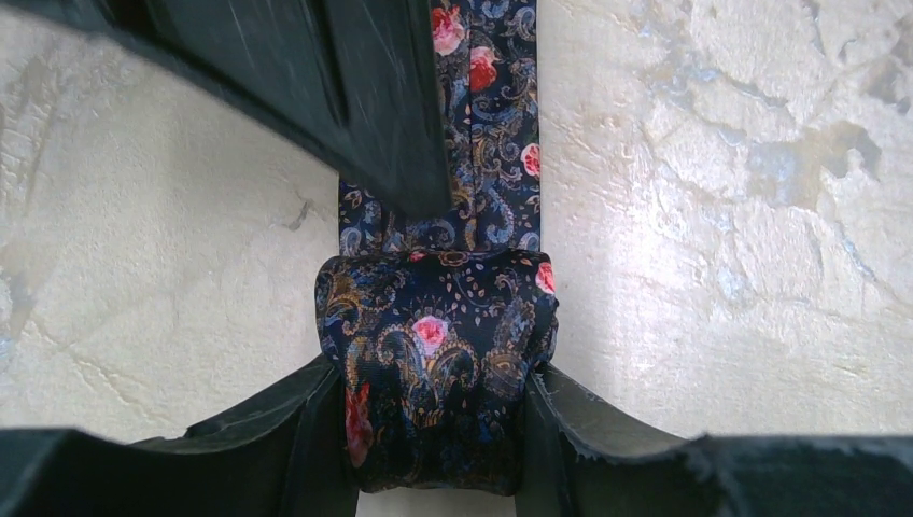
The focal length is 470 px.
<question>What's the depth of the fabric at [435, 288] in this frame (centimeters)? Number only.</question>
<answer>11.8</answer>
